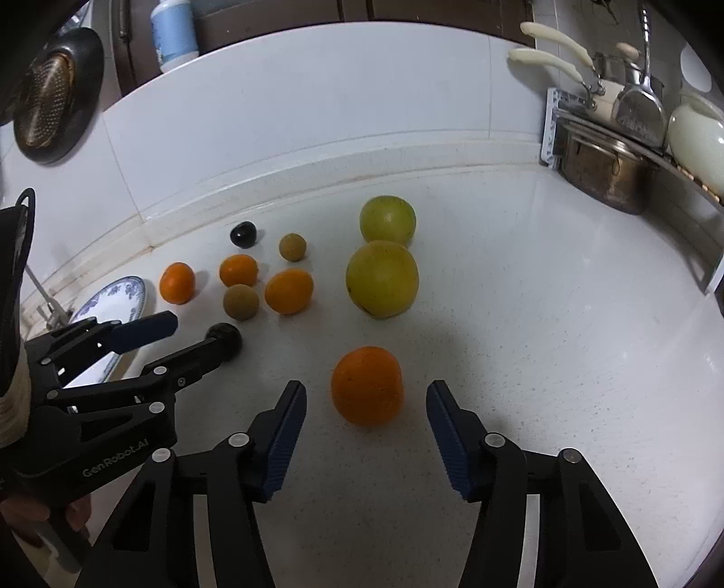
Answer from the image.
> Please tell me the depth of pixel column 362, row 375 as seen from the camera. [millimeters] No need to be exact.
The scene depth at pixel column 362, row 375 is 124 mm.
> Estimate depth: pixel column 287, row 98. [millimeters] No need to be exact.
Along the camera's viewing axis, pixel column 287, row 98 is 274 mm out.
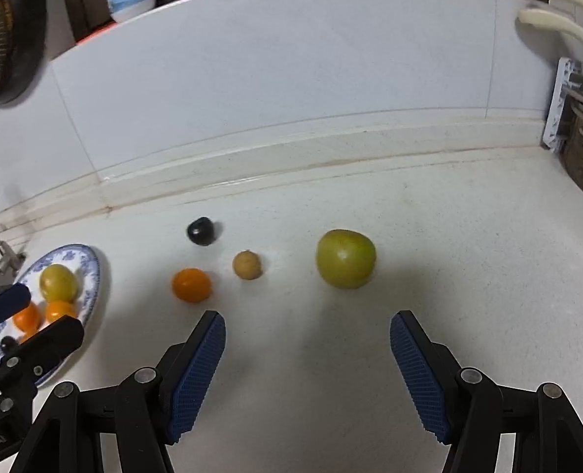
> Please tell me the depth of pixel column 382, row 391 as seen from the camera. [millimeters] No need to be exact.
The scene depth at pixel column 382, row 391 is 185 mm.
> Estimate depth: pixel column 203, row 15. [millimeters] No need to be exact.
Along the camera's viewing axis, pixel column 203, row 15 is 258 mm out.
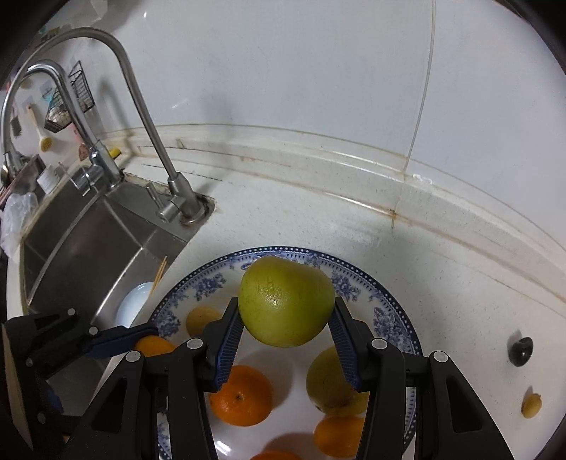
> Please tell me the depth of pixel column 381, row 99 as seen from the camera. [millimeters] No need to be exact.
The scene depth at pixel column 381, row 99 is 137 mm.
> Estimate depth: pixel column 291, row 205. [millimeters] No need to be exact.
Along the camera's viewing axis, pixel column 291, row 205 is 229 mm out.
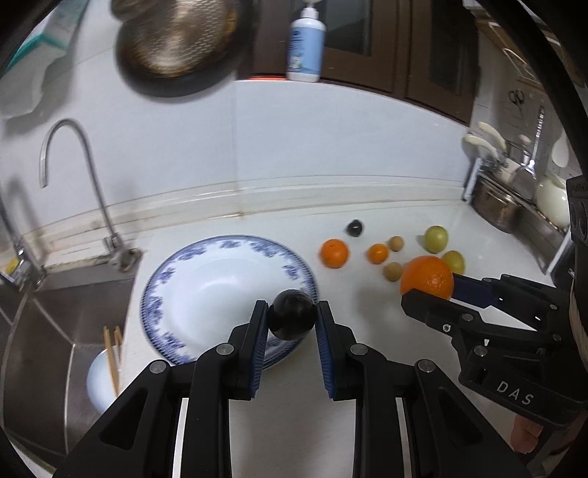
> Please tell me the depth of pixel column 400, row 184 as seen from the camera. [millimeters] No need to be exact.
The scene depth at pixel column 400, row 184 is 490 mm.
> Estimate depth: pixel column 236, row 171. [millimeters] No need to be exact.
Along the camera's viewing axis, pixel column 236, row 171 is 378 mm out.
